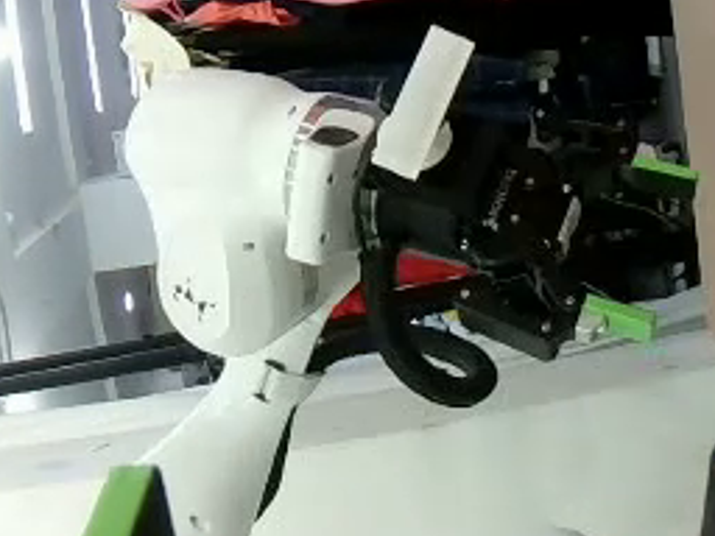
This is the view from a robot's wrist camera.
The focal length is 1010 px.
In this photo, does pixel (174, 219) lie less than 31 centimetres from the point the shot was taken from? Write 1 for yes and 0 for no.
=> 0
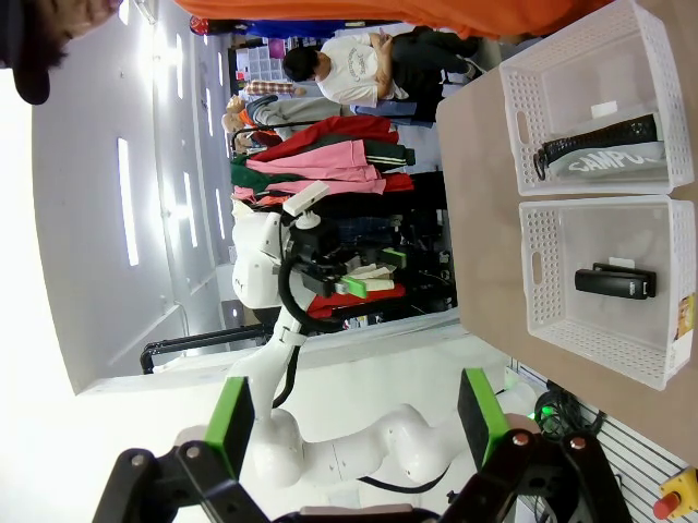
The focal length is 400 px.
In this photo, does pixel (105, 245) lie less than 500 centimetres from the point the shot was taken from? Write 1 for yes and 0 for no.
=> 1
